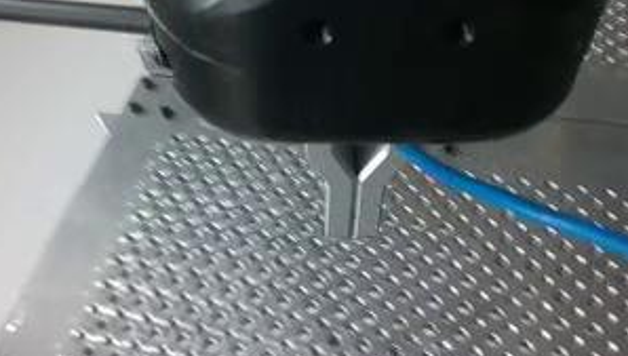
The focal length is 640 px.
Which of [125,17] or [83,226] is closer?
[83,226]

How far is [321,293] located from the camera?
440 mm

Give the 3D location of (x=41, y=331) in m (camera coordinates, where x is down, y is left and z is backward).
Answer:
(0.107, 0.189, -0.441)

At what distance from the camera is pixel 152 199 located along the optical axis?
50.1 cm

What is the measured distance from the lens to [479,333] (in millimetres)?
414

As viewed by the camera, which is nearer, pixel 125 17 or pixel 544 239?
pixel 544 239

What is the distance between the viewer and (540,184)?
477 mm

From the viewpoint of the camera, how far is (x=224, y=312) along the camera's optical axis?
0.44 m

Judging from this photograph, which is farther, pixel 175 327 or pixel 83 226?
pixel 83 226

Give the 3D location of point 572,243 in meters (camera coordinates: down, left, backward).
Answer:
(0.045, -0.179, -0.447)

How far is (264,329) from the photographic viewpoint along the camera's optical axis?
42.8 centimetres

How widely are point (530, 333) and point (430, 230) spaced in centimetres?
9.6

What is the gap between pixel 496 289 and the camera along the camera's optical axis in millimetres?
435

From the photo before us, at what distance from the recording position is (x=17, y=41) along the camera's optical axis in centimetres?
133.9

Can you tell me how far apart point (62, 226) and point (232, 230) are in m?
0.14

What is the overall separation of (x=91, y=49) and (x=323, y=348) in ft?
3.44

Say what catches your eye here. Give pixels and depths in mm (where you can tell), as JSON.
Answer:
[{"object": "table", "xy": [275, 327], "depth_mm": 430}, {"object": "blue cable", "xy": [591, 230]}]

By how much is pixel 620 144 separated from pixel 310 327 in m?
0.28
